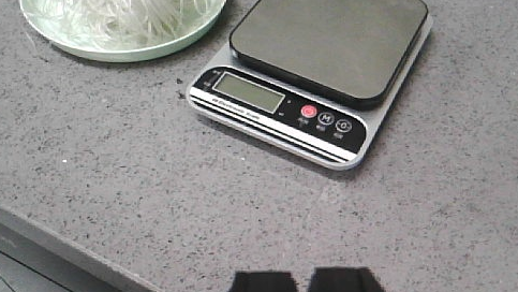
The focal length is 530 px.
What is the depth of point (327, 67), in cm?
41.4
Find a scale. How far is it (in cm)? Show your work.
Pixel: (307, 76)
Endpoints: (241, 20), (393, 98)
Size in the image = √((393 − 241)² + (98 − 20)²) = 171 px
Real size ≈ 14.0 cm
Depth = focal length × real size / size in the image = 530 × 14.0 / 171 = 43.4 cm
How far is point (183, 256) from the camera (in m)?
0.350
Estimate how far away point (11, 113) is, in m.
0.413
